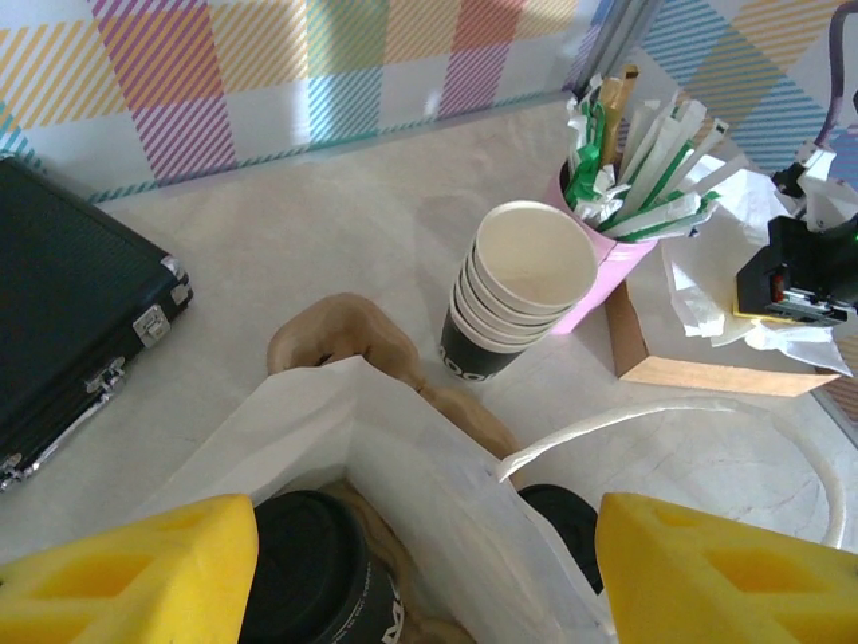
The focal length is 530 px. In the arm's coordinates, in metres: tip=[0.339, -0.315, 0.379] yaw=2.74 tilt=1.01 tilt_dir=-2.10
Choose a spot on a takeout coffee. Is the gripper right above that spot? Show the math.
Takeout coffee: pixel (315, 570)
Where the gripper would land: (345, 598)
Error right in the picture: about -0.016 m
Error up in the picture: about 0.012 m
Picture right, in the arm's axes = (cos(yaw), sin(yaw)) = (cos(2.74), sin(2.74)) = (-0.920, 0.391)
Picture up, in the arm's axes = (-sin(yaw), cos(yaw)) = (-0.391, -0.920)
Move = error right * picture right + error up * picture up = -0.016 * (-0.920, 0.391) + 0.012 * (-0.391, -0.920) = (0.010, -0.017) m
Target = tip + move = (0.339, -0.315) + (0.010, -0.017) = (0.349, -0.332) m
Length of the move = sqrt(0.010^2 + (-0.017)^2) = 0.01972 m
Lined up (within 0.02 m)? 0.01972 < 0.02, so yes
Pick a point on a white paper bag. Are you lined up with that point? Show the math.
White paper bag: pixel (402, 443)
Where the gripper would land: (345, 598)
Error right in the picture: about 0.020 m
Error up in the picture: about 0.064 m
Picture right, in the arm's axes = (cos(yaw), sin(yaw)) = (cos(2.74), sin(2.74)) = (-0.920, 0.391)
Picture up, in the arm's axes = (-sin(yaw), cos(yaw)) = (-0.391, -0.920)
Move = error right * picture right + error up * picture up = 0.020 * (-0.920, 0.391) + 0.064 * (-0.391, -0.920) = (-0.043, -0.051) m
Target = tip + move = (0.339, -0.315) + (-0.043, -0.051) = (0.296, -0.366) m
Length of the move = sqrt((-0.043)^2 + (-0.051)^2) = 0.067 m
Lined up (within 0.02 m)? 0.067 >= 0.02, so no
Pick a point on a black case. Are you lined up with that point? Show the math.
Black case: pixel (66, 309)
Where the gripper would land: (345, 598)
Error right in the picture: about -0.219 m
Error up in the picture: about 0.199 m
Picture right, in the arm's axes = (cos(yaw), sin(yaw)) = (cos(2.74), sin(2.74)) = (-0.920, 0.391)
Picture up, in the arm's axes = (-sin(yaw), cos(yaw)) = (-0.391, -0.920)
Move = error right * picture right + error up * picture up = -0.219 * (-0.920, 0.391) + 0.199 * (-0.391, -0.920) = (0.124, -0.269) m
Target = tip + move = (0.339, -0.315) + (0.124, -0.269) = (0.463, -0.584) m
Length of the move = sqrt(0.124^2 + (-0.269)^2) = 0.296 m
Lined up (within 0.02 m)? 0.296 >= 0.02, so no
